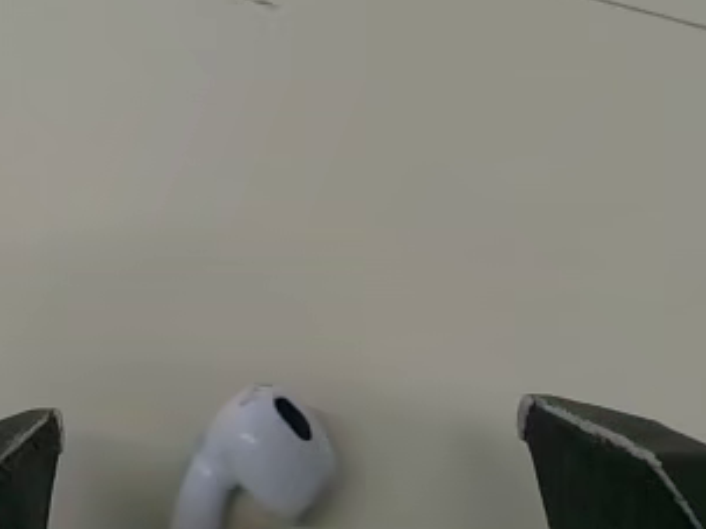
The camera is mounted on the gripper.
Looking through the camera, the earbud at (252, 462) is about 105 mm away.
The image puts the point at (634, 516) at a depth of 79 mm.
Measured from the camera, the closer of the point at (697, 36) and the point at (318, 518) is the point at (318, 518).
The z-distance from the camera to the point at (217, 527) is 104 mm.
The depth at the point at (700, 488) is 74 mm.
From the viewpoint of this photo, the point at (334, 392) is 117 mm away.
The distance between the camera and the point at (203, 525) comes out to 103 mm.
